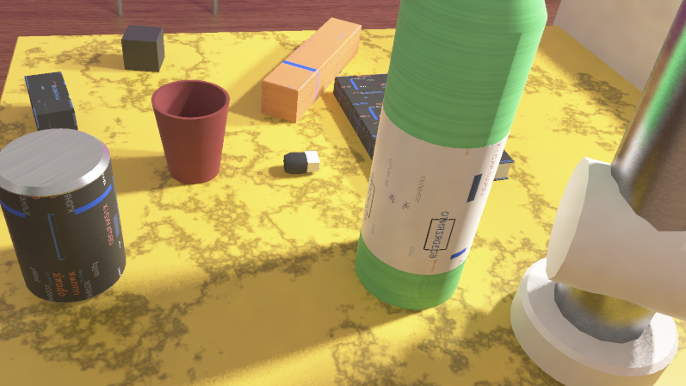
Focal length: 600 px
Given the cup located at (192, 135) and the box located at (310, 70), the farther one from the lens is the box.
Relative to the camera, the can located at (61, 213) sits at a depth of 15.3 inches.
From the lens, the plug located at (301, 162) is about 23.0 inches away.
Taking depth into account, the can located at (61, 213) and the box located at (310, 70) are 14.1 inches apart.
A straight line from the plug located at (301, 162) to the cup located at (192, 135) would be 4.4 inches long.
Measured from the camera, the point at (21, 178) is 14.9 inches away.
